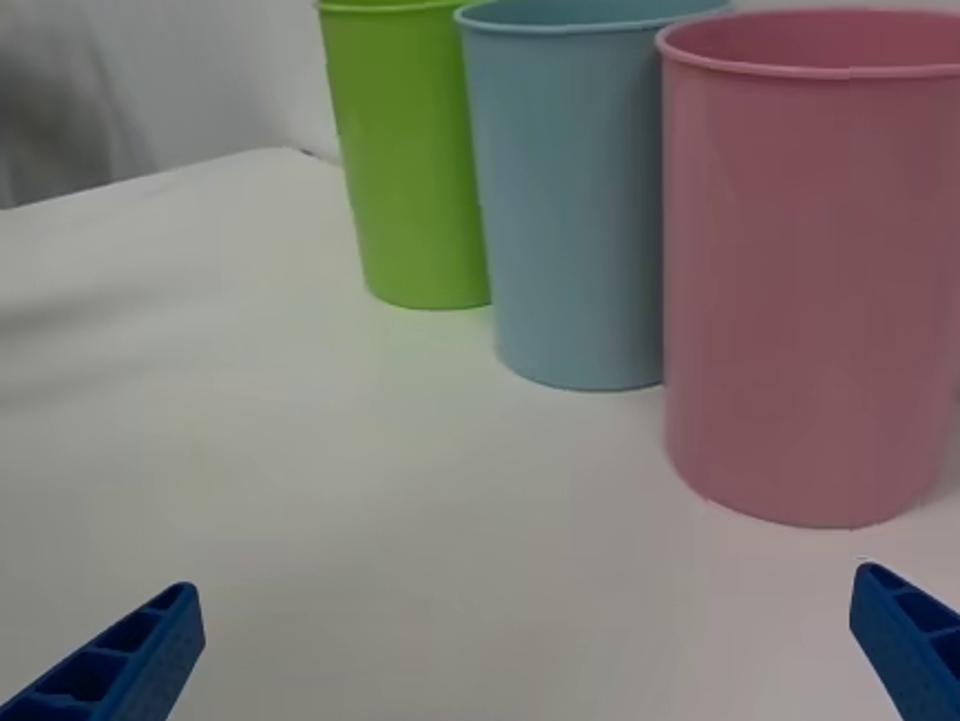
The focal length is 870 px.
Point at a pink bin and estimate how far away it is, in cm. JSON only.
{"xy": [830, 226], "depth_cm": 35.5}
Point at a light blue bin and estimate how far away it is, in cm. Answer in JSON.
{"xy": [565, 118], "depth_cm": 46.5}
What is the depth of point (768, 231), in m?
0.365
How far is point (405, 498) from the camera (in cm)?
46.9
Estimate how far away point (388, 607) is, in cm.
39.8
